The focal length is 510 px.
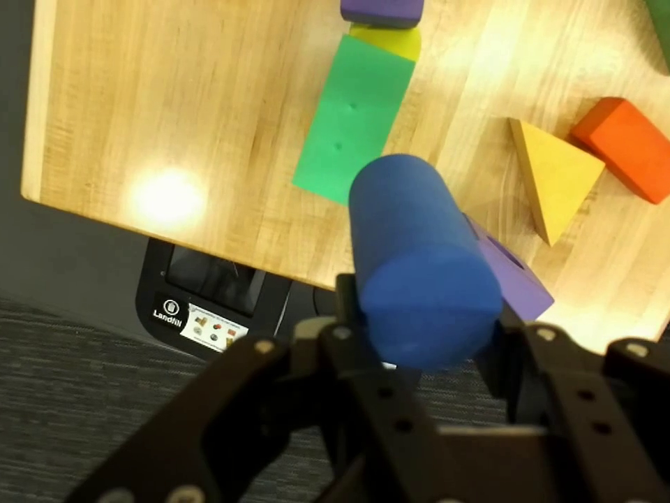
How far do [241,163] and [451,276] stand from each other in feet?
1.127

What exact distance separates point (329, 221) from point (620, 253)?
250 mm

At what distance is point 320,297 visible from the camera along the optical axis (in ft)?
3.322

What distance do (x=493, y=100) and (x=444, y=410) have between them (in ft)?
4.769

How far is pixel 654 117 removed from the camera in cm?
40.6

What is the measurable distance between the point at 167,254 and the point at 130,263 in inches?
24.58

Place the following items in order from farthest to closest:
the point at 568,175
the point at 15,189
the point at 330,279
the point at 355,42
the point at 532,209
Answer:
the point at 15,189 > the point at 330,279 > the point at 532,209 > the point at 568,175 > the point at 355,42

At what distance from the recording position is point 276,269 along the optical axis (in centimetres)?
47.8

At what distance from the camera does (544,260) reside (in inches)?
17.73

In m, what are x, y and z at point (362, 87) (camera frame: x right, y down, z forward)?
(0.013, -0.077, 0.241)

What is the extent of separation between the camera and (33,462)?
190.5 cm

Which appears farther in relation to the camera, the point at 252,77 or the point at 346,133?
the point at 252,77

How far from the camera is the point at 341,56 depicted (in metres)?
0.237

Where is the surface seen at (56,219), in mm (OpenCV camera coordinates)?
(-869, -102, 1577)

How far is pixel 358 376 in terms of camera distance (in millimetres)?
101

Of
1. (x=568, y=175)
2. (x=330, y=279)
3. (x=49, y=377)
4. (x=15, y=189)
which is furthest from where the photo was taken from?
(x=49, y=377)

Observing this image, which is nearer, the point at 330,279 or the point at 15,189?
the point at 330,279

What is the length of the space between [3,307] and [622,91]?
74.32 inches

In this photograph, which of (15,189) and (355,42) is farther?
(15,189)

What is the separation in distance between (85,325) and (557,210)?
1.654 m

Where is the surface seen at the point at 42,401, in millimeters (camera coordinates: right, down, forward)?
(-1047, 535, 1803)

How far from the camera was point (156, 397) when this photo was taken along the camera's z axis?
1.750 m

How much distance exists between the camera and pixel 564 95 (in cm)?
40.8
